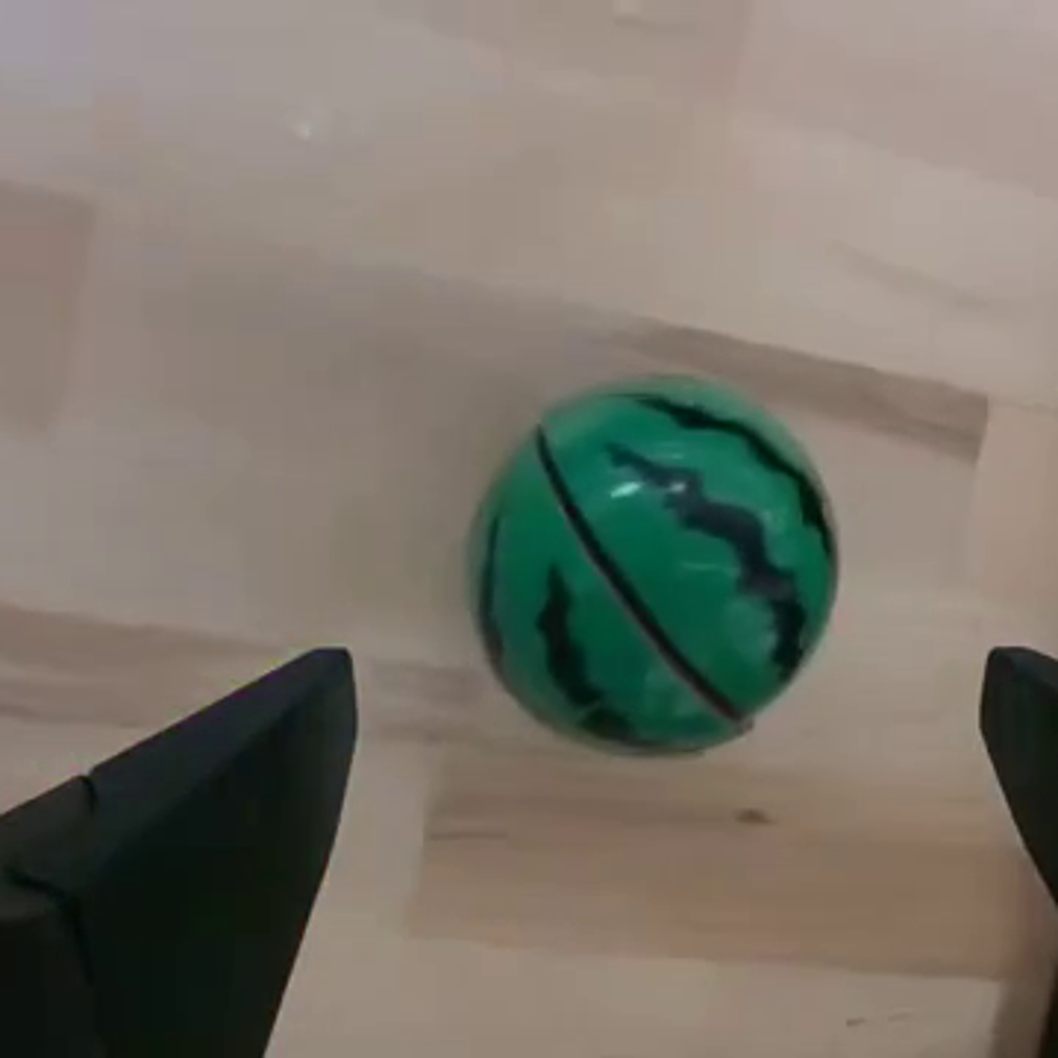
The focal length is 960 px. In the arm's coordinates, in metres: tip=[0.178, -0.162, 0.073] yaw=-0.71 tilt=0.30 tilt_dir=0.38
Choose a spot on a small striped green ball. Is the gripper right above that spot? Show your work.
Small striped green ball: at (656, 574)
Spot straight below the gripper: (655, 636)
Error right in the image ≈ 0.000 m
Error up in the image ≈ 0.009 m
Image right, in the arm's axes = (cos(yaw), sin(yaw)) = (cos(-0.71), sin(-0.71)) = (0.758, -0.652)
Image up, in the arm's axes = (-sin(yaw), cos(yaw)) = (0.652, 0.758)
Move = error right * image right + error up * image up = 0.000 * (0.758, -0.652) + 0.009 * (0.652, 0.758) = (0.006, 0.007) m
Goal = tip + move = (0.178, -0.162) + (0.006, 0.007) = (0.184, -0.155) m
Length of the move = sqrt(0.006^2 + 0.007^2) = 0.009 m
Lined up (within 0.02 m)? 0.009 < 0.02, so yes
